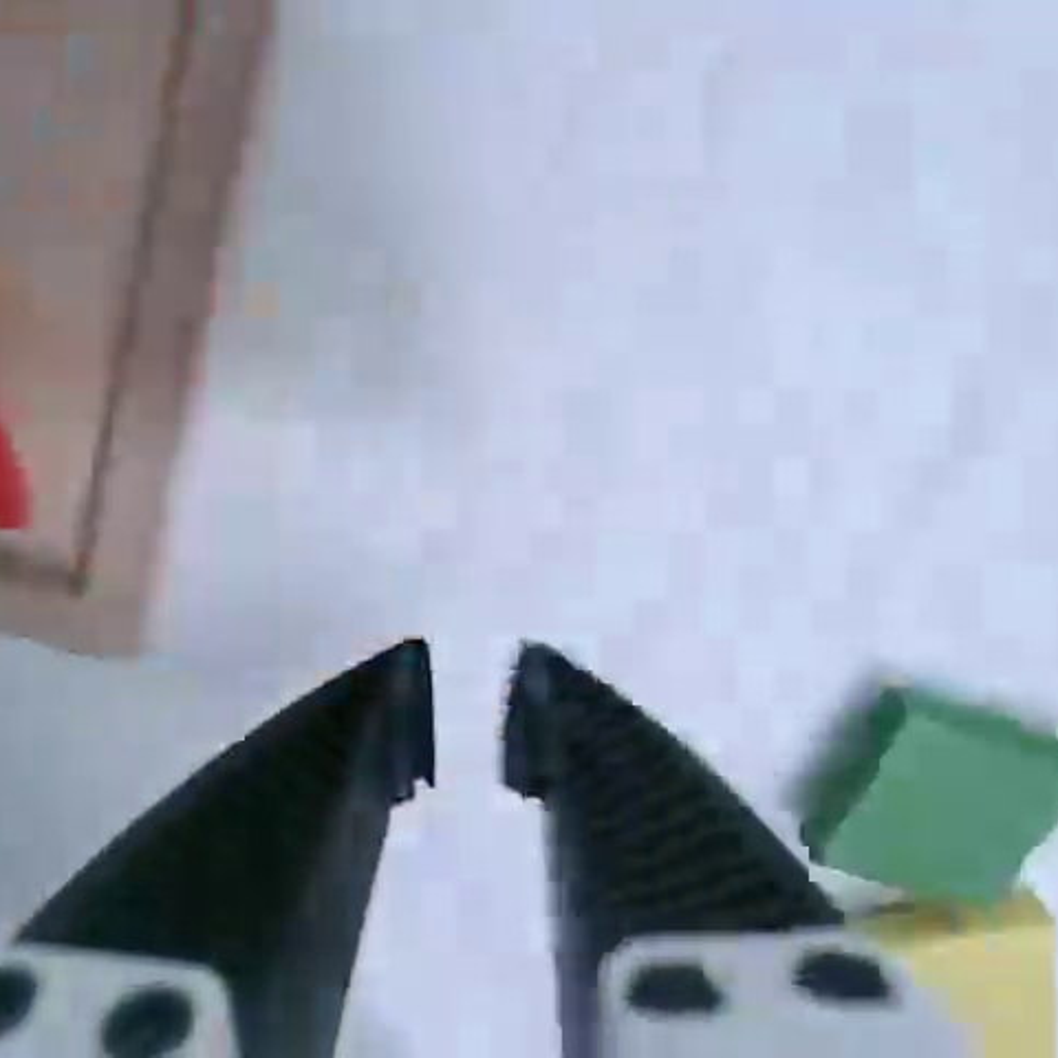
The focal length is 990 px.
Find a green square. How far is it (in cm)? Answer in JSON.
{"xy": [953, 792], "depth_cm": 17.2}
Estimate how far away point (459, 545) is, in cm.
16.3
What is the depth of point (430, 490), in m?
0.159
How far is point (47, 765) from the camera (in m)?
0.184
